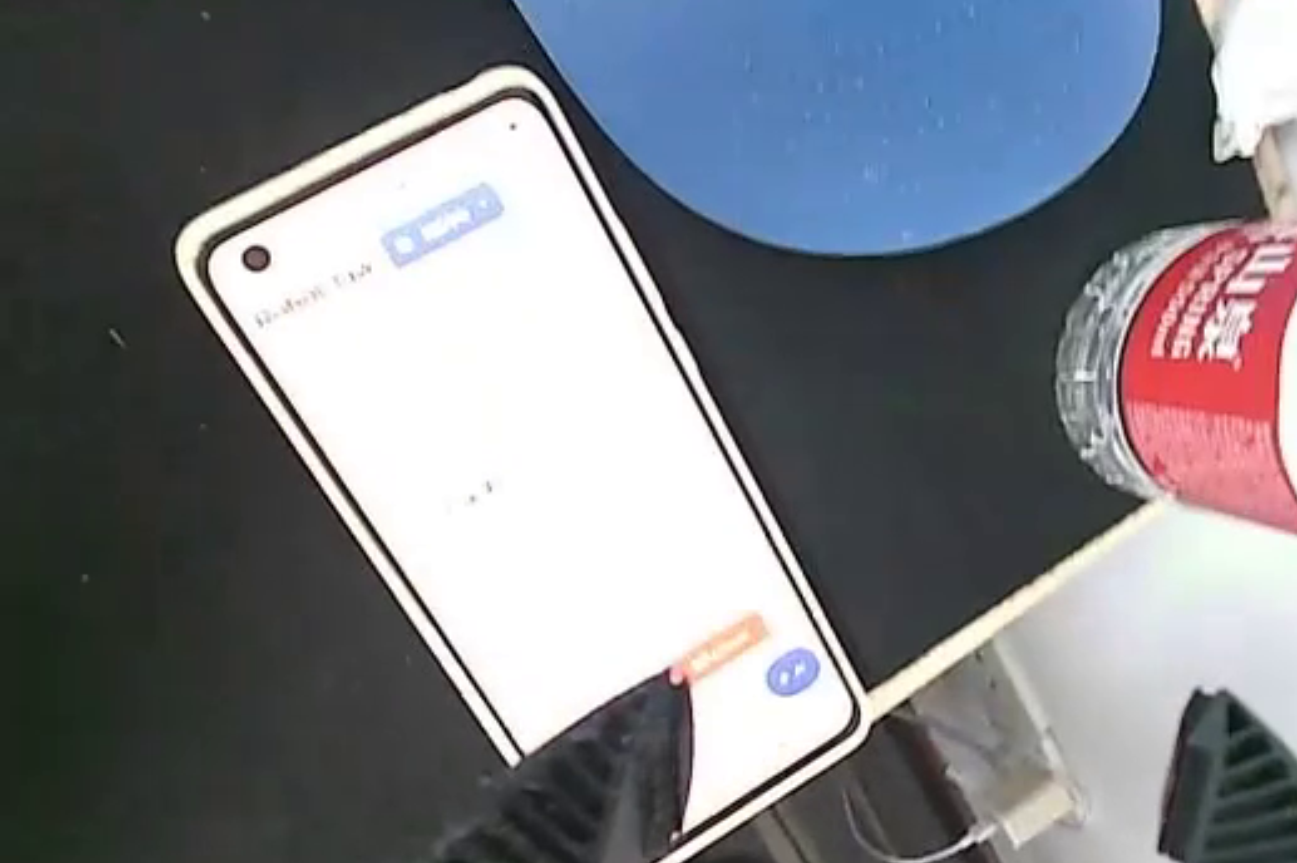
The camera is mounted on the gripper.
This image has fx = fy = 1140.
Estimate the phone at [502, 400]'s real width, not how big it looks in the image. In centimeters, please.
The phone at [502, 400]: about 7.8 cm.
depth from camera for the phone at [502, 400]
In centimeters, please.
That's 23.2 cm.
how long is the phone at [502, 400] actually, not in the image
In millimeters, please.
My estimate is 161 mm.
